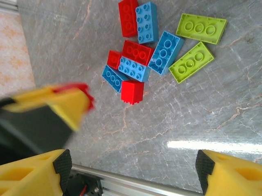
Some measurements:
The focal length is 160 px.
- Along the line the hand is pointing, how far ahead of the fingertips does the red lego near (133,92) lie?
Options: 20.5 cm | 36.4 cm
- 20.5 cm
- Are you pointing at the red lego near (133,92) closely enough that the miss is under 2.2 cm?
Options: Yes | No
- No
